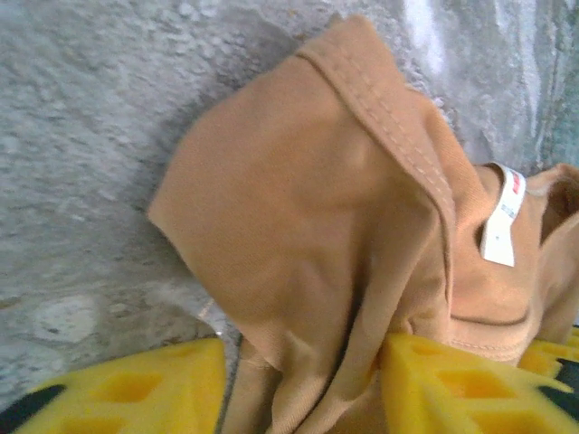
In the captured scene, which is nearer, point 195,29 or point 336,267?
point 195,29

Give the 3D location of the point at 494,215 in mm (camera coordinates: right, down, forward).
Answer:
(66, -1, 115)

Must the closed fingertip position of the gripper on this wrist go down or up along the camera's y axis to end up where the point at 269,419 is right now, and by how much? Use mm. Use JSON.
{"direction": "down", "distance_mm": 19}

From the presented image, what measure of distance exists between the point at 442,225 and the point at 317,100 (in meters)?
0.042

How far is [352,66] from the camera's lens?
7.7 centimetres

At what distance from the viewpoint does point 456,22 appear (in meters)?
0.108

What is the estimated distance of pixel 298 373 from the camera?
0.086 meters

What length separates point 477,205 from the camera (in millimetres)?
105

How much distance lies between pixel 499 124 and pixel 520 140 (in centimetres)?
2.4

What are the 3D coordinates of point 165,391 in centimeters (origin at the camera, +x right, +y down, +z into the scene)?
(-2.3, 3.1, 6.3)

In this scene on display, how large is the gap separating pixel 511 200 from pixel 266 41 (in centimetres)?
9.8

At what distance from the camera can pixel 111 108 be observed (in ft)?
0.200

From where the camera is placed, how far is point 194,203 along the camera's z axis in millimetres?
71

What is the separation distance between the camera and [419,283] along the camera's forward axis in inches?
3.55

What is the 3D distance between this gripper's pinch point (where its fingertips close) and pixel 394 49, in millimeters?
85

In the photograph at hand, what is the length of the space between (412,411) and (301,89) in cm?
6.7

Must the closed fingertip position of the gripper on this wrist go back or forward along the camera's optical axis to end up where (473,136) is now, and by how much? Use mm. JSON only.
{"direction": "forward", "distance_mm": 41}

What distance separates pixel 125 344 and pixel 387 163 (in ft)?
0.230

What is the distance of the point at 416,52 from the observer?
0.102m

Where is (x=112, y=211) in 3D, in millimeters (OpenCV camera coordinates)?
(-34, -1, 66)

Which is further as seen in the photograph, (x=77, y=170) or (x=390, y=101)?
(x=390, y=101)

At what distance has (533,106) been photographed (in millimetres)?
156

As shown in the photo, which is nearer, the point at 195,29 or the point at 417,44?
the point at 195,29

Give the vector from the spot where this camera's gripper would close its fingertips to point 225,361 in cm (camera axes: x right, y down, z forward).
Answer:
(-2.0, 0.3, 0.1)
